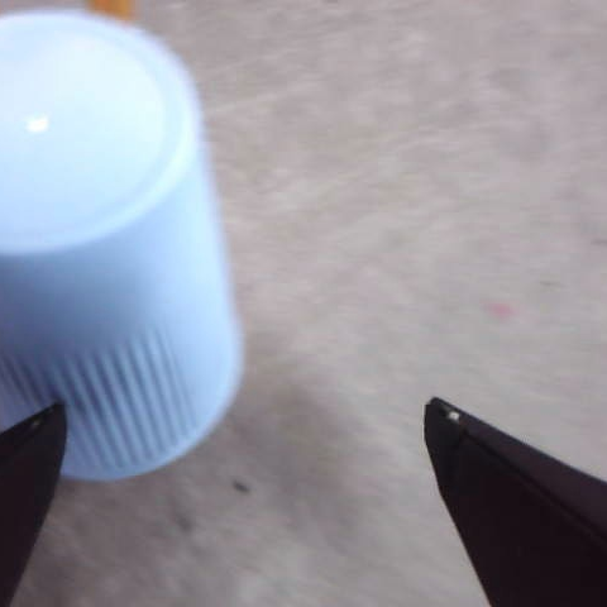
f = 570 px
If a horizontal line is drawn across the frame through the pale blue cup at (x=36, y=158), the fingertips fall below it.
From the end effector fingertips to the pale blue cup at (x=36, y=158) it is 7.2 centimeters.
